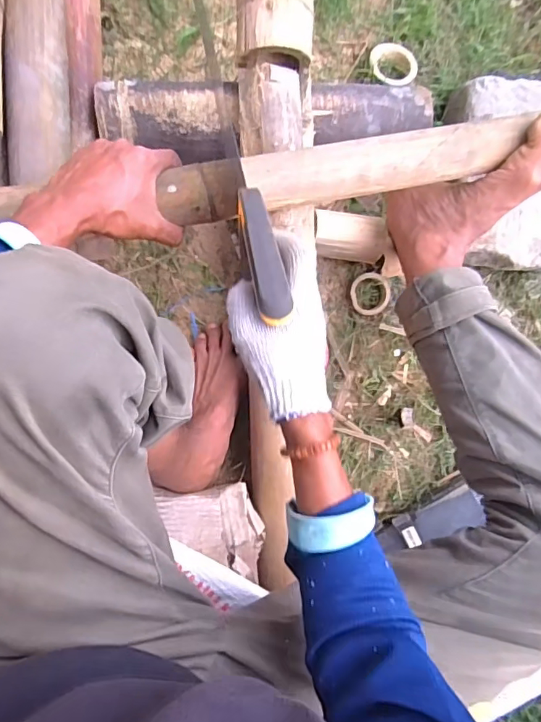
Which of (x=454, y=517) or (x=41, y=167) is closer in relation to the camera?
(x=41, y=167)

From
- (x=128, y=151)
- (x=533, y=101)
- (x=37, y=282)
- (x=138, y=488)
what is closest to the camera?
(x=37, y=282)

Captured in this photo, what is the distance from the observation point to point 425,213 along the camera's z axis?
0.602m

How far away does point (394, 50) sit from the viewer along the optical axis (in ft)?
2.382

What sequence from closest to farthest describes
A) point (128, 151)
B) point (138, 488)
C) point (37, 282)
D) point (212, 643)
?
1. point (37, 282)
2. point (138, 488)
3. point (212, 643)
4. point (128, 151)

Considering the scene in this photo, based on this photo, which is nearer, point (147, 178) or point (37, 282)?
point (37, 282)

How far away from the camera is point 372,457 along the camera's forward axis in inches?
29.56

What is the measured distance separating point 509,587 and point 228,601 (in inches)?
12.05

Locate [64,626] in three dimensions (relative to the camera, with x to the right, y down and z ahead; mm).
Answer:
(-148, 190, 351)

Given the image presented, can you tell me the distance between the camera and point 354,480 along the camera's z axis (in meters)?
0.747

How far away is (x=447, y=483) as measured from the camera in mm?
754

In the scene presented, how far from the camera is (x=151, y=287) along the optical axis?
0.685 meters

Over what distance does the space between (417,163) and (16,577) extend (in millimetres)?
525

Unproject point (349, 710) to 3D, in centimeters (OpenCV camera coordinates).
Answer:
(5.4, 24.1, 33.8)

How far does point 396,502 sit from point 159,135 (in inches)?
24.33

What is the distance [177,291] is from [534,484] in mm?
498

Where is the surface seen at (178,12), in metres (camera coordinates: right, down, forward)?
(-0.129, -0.491, 0.688)

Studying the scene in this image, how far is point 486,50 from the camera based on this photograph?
760mm

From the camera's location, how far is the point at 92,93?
0.598 m

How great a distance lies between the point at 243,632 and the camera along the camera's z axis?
0.440m

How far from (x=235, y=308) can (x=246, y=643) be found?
294 mm

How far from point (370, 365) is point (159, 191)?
0.409 meters
